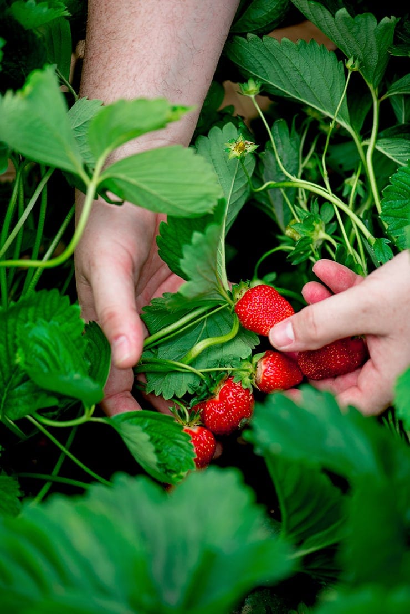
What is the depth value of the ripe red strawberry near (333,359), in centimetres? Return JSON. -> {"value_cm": 42.5}
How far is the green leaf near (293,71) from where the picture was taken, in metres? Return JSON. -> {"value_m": 0.469}
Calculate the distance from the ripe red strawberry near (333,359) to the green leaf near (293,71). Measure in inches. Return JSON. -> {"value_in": 6.4}
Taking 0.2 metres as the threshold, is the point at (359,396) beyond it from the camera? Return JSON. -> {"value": true}
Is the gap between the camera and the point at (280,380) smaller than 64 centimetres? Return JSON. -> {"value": true}
